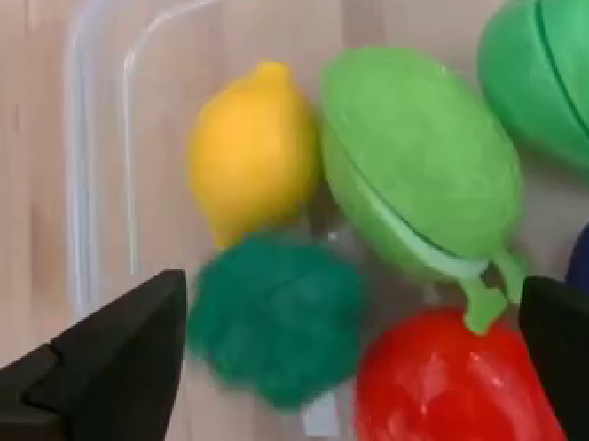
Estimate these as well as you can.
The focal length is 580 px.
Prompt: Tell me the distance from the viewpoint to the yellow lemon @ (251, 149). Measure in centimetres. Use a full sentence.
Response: The z-distance from the camera to the yellow lemon @ (251, 149) is 16.0 cm.

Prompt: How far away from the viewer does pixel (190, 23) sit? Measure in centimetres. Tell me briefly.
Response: The scene depth at pixel (190, 23) is 22.2 cm.

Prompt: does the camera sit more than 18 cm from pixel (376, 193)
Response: No

